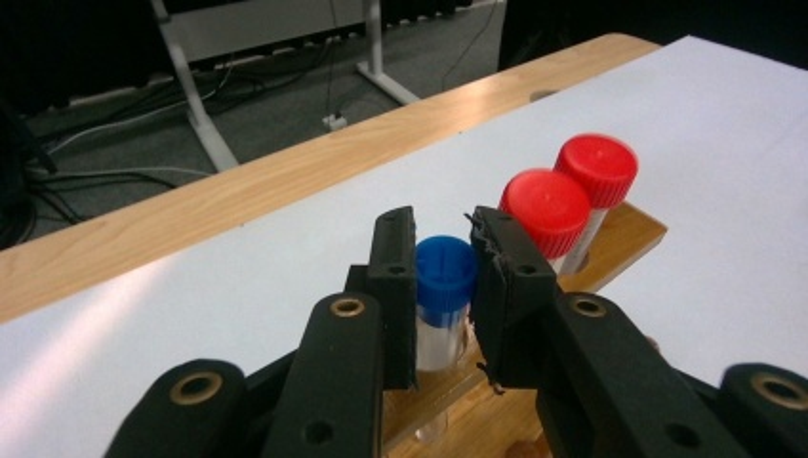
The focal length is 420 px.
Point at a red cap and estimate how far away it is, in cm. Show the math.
Position in the image: (595, 157)
Edges: (571, 137), (626, 192)
Size in the image = √((626 − 571)² + (192 − 137)²) = 78 px
Real size ≈ 2.1 cm
Distance from the camera = focal length × real size / size in the image = 420 × 2.1 / 78 = 11.3 cm
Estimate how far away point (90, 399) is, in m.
0.196
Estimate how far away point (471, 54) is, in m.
2.041
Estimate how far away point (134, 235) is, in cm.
30.3
